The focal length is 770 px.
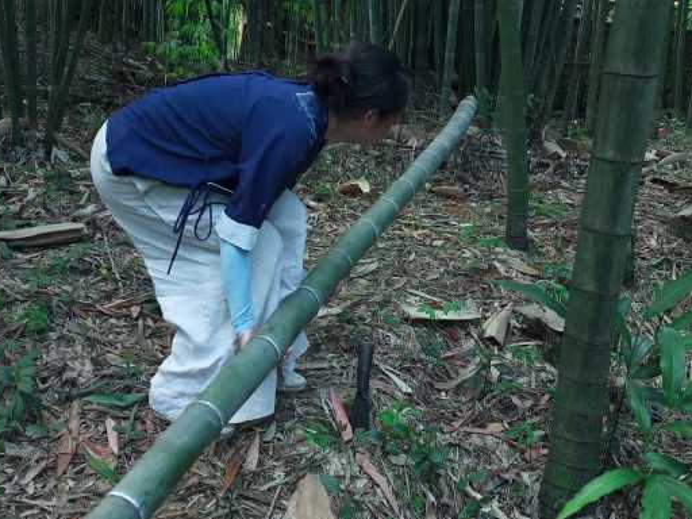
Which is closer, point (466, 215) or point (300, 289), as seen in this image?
point (300, 289)

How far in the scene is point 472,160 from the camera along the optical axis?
3.99m

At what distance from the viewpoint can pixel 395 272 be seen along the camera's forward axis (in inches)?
114

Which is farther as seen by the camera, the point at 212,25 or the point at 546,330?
the point at 212,25

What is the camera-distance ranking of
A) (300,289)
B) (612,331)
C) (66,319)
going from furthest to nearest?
1. (66,319)
2. (300,289)
3. (612,331)

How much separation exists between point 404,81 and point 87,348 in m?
1.20

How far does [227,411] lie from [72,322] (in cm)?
111

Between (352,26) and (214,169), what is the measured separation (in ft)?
8.84

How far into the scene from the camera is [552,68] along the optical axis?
16.1 ft

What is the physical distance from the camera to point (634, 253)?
9.70 ft

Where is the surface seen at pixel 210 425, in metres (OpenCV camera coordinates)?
(-0.24, 0.30, 1.39)

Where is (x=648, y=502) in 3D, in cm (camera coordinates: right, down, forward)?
(54, 43, 139)

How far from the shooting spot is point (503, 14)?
2711 millimetres

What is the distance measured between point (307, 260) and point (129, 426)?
3.69ft

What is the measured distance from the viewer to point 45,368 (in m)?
2.14

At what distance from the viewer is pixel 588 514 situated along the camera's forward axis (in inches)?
70.7

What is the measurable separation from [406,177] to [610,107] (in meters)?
1.32

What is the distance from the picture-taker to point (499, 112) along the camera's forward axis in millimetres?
4095

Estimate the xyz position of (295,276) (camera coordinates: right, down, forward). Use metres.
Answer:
(-0.14, 0.05, 2.17)

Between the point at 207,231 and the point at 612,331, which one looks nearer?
the point at 612,331

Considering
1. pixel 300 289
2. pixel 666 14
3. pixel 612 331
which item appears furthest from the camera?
pixel 300 289

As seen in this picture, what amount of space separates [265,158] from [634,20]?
815 mm

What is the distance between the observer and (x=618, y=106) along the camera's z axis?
136cm
